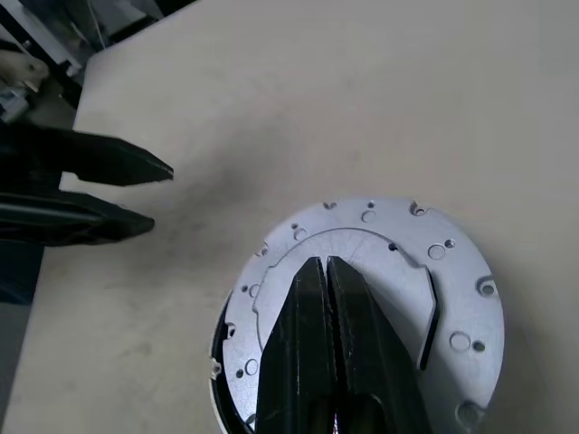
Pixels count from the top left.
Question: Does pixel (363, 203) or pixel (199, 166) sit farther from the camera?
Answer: pixel (199, 166)

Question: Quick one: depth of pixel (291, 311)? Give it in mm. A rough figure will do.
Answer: around 74 millimeters

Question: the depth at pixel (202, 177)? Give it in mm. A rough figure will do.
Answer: around 243 millimeters

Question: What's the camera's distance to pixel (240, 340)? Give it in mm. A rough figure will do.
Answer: around 106 millimeters

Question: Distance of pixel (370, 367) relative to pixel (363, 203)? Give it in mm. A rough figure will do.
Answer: around 60 millimeters

